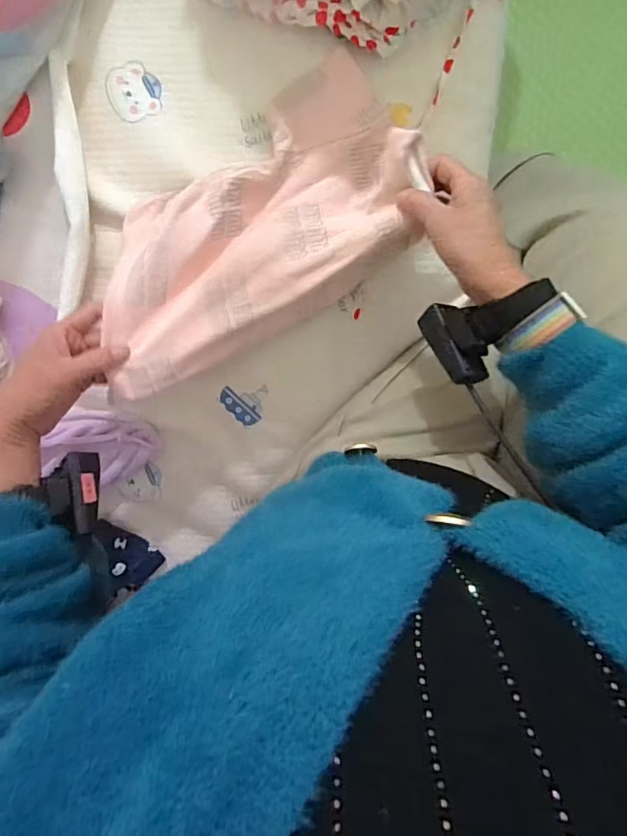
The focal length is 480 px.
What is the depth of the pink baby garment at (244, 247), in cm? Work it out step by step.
Edge pixels: (109, 383), (418, 136)
True span ≈ 35.8 cm
Span in pixels = √((418 - 109)² + (383 - 136)²) = 396 px
Distance = focal length · true span / span in pixels = 480 · 35.8 / 396 = 43.4 cm
